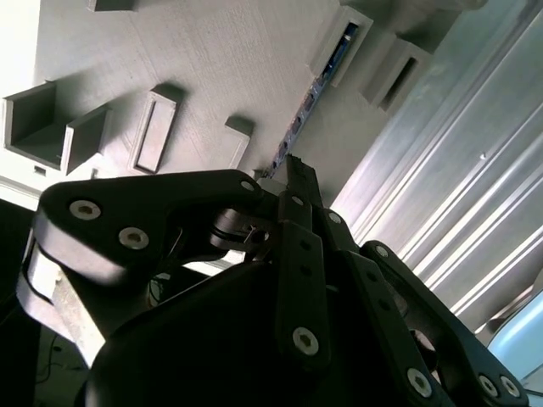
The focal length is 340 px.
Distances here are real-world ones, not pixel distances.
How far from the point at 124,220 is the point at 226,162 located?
140 millimetres

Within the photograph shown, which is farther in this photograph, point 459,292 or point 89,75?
point 459,292

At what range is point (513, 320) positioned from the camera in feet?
0.818

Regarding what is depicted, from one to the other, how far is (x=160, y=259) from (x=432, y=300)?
0.278ft

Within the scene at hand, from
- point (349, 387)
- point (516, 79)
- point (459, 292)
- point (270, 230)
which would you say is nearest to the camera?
point (349, 387)

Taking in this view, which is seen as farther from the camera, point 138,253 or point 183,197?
point 183,197

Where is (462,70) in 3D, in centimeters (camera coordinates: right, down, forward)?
(11.4, -7.7, 19.6)

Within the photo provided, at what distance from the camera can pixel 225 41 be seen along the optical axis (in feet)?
0.615

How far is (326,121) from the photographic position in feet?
0.687

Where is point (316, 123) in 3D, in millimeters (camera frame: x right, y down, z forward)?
(28, -48, 210)

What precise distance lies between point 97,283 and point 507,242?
0.940ft

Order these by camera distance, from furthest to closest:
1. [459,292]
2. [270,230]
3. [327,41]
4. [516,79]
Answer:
1. [459,292]
2. [516,79]
3. [327,41]
4. [270,230]

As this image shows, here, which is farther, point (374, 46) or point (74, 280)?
point (374, 46)

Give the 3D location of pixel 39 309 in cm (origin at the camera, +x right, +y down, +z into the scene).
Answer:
(-5.8, 2.7, 8.3)

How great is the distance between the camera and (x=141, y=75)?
0.199 meters

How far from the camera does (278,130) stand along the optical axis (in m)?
0.213

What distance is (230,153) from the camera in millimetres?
212

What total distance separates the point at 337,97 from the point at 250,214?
0.116m

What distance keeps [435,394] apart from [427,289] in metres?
0.052

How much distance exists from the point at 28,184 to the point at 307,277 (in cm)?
25.6

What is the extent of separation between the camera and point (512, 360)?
0.263m

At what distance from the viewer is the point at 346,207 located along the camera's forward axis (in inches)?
9.70

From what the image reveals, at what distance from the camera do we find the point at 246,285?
83 mm
